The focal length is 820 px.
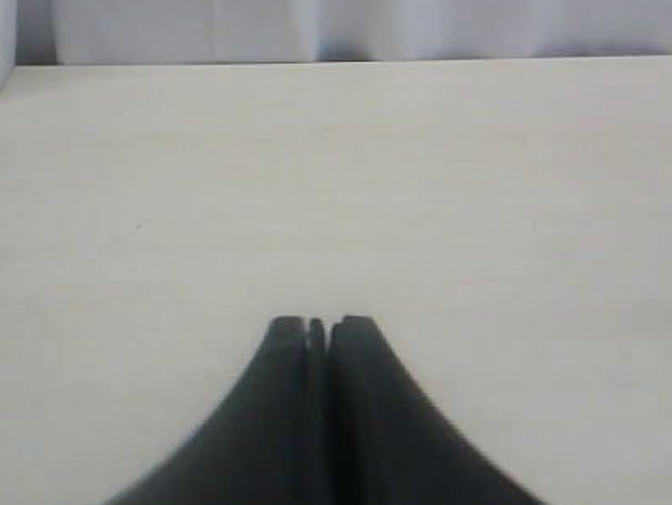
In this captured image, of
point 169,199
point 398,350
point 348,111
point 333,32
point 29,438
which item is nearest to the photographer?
point 29,438

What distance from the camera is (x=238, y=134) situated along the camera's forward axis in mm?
588

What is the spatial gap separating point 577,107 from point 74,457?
44.3 cm

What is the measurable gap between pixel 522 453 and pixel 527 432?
13 millimetres

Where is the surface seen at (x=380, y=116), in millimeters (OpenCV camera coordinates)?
(33, -103, 613)

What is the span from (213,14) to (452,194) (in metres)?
0.27

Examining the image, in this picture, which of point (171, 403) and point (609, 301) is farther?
point (609, 301)

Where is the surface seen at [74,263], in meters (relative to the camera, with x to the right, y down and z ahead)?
(-0.148, 0.006, 0.468)

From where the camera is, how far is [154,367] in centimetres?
40.3

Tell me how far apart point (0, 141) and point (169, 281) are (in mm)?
213

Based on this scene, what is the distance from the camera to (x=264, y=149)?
1.880 ft

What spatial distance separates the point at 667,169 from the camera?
55.4cm

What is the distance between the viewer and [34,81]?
0.66m

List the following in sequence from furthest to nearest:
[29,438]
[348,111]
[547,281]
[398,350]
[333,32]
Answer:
[333,32] > [348,111] > [547,281] > [398,350] > [29,438]

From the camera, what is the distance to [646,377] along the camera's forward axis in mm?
400

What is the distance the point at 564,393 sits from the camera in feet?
1.28

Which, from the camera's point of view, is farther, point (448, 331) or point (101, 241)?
point (101, 241)

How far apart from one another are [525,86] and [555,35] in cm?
7.3

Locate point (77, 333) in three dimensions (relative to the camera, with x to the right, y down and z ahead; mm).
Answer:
(-131, 41, 422)

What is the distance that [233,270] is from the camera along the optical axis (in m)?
0.46

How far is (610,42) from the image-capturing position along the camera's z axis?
2.302 ft

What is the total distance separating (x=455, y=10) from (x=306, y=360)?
0.62m

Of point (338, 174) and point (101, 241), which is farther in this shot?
point (338, 174)
